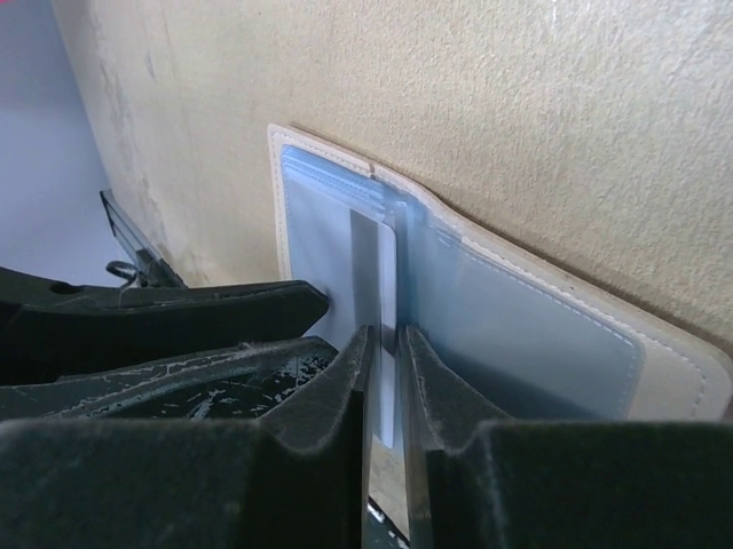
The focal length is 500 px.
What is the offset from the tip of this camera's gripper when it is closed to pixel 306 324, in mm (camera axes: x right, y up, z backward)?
(-26, 1, -21)

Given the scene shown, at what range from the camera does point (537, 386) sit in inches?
4.52

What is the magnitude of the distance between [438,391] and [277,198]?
5.12 inches

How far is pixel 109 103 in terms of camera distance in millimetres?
450

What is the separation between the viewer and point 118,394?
0.408 ft

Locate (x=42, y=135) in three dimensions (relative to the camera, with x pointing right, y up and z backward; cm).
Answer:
(-38.5, 16.5, -61.0)

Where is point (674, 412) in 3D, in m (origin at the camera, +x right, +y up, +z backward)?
(0.056, -0.025, -0.087)

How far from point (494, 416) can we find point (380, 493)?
0.166m

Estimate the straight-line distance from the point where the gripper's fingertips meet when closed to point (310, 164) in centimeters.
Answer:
6.4

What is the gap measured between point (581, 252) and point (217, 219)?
240 mm

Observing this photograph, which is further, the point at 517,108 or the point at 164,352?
the point at 164,352

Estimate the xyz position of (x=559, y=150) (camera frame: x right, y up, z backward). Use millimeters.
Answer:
(37, 24, -93)

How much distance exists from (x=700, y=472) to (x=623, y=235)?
6.5cm

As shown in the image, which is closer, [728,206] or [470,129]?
[728,206]

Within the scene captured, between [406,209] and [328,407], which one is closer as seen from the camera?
[328,407]

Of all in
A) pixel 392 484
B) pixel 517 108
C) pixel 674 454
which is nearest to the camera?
pixel 674 454

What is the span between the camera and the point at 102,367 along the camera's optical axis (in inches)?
6.24

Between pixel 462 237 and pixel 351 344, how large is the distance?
0.125 ft

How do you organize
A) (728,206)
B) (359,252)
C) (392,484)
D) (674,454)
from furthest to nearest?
(392,484) → (359,252) → (728,206) → (674,454)

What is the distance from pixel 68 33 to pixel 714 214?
60.3 cm

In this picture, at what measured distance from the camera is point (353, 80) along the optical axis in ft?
0.462

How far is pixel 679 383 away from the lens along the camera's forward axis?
8.5cm

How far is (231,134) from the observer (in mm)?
230

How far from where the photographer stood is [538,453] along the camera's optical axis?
0.106 ft

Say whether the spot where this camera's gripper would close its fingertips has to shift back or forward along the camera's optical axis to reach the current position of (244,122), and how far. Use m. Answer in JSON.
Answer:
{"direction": "forward", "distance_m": 0.064}

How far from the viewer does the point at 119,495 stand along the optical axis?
0.032 m

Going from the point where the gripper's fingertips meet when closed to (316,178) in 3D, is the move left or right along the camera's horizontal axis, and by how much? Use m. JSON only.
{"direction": "left", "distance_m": 0.023}
